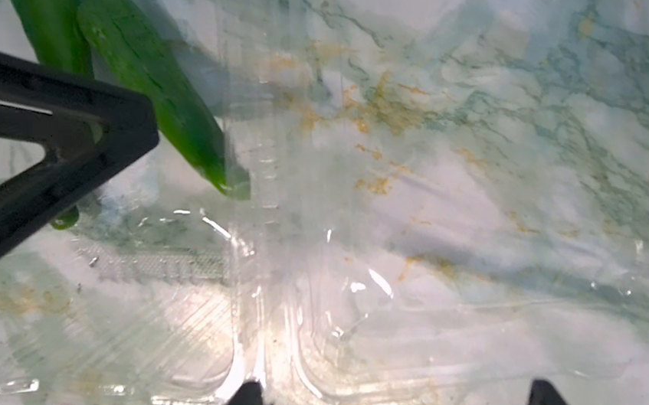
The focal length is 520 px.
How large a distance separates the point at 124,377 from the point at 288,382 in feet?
0.236

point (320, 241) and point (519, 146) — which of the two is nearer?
point (519, 146)

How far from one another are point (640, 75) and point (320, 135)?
11.2 cm

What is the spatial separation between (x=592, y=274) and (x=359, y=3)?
12.0 centimetres

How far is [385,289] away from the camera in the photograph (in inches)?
7.67

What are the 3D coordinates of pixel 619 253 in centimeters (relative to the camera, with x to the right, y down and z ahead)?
(10.0, 1.6, 16.9)

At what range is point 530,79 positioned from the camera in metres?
0.167

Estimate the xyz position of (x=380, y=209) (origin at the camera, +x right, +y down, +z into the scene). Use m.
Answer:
(0.022, 0.001, 0.190)

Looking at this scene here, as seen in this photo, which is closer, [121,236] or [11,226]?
[11,226]

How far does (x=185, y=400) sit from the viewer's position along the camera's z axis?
0.227 metres

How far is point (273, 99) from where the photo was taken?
195 mm

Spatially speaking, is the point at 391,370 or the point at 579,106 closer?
the point at 579,106

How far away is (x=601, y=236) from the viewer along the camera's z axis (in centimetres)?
16.9

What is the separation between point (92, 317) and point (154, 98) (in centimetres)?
9.6

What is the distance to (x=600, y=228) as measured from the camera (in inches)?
6.65

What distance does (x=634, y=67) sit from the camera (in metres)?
0.157

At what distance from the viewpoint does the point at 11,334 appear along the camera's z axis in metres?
0.250

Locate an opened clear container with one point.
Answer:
(453, 66)
